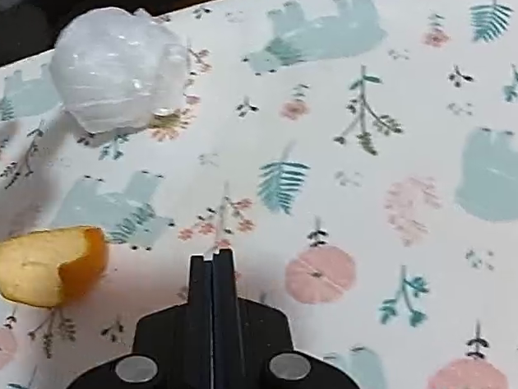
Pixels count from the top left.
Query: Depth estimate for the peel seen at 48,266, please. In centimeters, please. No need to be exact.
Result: 18 centimeters.
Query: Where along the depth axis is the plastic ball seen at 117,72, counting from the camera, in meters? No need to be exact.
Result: 0.21 meters.
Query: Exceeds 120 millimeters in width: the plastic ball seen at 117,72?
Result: No.
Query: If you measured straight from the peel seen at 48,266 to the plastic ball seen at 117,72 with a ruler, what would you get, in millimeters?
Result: 84 millimeters.
